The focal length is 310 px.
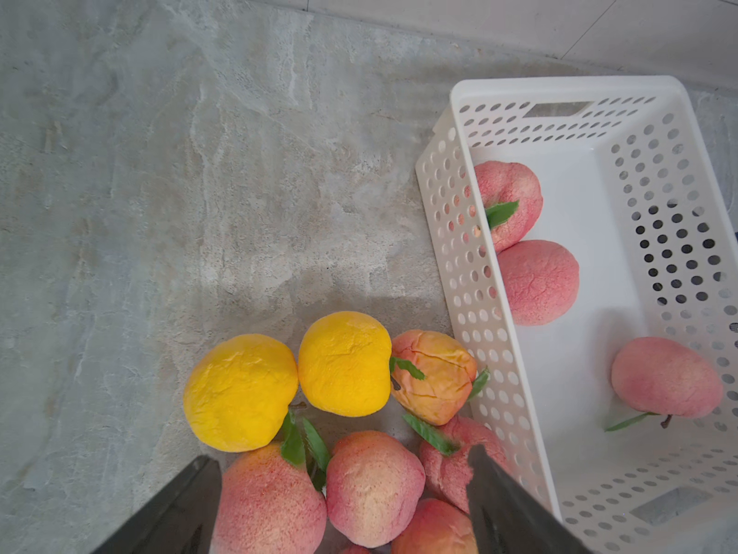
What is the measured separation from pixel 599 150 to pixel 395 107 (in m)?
0.24

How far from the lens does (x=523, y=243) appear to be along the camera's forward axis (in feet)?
0.88

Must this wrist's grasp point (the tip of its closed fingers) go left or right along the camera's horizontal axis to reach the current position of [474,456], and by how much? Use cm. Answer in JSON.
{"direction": "right", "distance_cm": 3.8}

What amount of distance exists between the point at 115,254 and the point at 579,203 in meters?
0.44

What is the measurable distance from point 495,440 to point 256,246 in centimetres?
23.2

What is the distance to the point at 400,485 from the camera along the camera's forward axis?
7.51 inches

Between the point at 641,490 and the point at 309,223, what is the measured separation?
34.1cm

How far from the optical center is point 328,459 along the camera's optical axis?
20.8 cm

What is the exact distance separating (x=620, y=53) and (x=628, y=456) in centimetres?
44.8

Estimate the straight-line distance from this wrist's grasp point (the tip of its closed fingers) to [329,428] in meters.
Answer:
0.16

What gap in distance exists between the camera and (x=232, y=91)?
26.9cm

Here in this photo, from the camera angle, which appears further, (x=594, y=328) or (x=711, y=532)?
(x=594, y=328)

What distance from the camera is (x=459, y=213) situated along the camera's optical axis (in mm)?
250

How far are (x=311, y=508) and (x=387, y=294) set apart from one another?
159mm

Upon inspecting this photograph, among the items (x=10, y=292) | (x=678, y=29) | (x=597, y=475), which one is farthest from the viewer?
(x=678, y=29)

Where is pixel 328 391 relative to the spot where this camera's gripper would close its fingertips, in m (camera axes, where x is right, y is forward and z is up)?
(-0.019, 0.095, -0.013)

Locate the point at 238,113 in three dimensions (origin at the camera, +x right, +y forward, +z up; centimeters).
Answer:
(-11.5, 26.7, 13.3)

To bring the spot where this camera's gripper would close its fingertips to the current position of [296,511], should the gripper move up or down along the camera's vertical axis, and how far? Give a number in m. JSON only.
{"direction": "down", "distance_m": 0.074}

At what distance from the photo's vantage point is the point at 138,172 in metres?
0.23

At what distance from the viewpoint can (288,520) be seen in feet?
0.55

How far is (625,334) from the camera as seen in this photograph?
0.34 meters

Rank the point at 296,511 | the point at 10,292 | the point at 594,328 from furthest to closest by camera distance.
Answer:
the point at 594,328
the point at 10,292
the point at 296,511

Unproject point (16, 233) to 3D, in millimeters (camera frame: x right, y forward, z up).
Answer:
(-251, 203, 29)

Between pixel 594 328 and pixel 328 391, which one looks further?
pixel 594 328

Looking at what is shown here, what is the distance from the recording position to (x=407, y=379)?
224 millimetres

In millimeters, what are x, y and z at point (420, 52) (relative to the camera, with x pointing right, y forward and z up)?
(52, 337, 220)

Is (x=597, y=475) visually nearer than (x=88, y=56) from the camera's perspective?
No
